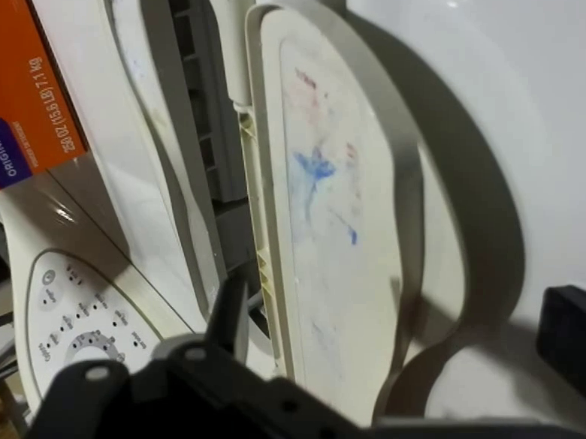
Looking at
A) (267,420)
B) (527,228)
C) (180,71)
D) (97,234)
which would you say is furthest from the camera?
(97,234)

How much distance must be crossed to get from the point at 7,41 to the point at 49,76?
3.9 cm

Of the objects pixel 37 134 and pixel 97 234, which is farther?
pixel 97 234

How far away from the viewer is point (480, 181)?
0.524 feet

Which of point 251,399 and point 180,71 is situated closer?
point 251,399

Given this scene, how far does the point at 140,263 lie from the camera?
0.572 meters

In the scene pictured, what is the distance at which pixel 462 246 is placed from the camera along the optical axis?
0.161 metres

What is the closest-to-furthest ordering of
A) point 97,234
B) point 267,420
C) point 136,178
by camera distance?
point 267,420 < point 136,178 < point 97,234

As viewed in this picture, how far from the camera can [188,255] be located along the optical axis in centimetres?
39.5

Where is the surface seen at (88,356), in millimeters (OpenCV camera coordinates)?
(-225, 151, 603)

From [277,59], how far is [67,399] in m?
0.140

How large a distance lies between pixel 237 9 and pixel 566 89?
0.395 ft

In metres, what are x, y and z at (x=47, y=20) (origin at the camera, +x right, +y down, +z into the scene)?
(-0.182, -0.148, 0.411)

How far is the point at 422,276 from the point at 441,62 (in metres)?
0.069

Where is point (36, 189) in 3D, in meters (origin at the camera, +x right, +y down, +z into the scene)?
(-0.323, -0.038, 0.696)

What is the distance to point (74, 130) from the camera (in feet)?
1.582

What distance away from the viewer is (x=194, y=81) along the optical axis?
31.0 centimetres

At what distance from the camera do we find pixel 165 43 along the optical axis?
0.290m

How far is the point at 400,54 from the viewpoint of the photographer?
16.1cm

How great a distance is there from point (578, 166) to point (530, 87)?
2.3 centimetres

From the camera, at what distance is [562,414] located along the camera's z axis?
7.08 inches

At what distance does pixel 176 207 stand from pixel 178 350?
25.7cm

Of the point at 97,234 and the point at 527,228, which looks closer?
the point at 527,228
